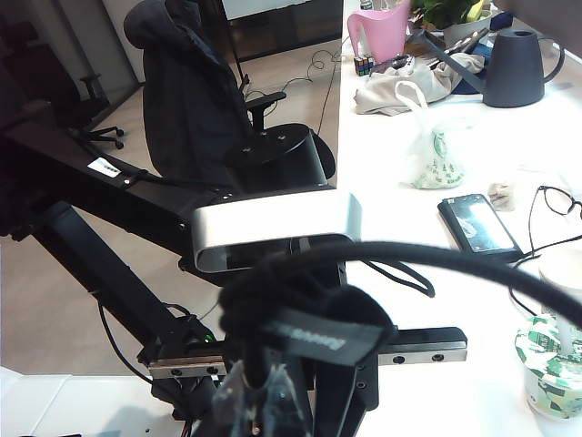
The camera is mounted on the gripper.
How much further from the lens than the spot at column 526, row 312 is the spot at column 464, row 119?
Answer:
Roughly 20.4 cm
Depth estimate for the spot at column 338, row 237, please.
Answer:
Roughly 17.3 cm
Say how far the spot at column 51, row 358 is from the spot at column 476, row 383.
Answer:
Roughly 189.9 cm
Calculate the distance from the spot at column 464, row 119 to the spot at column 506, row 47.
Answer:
Roughly 39.7 cm
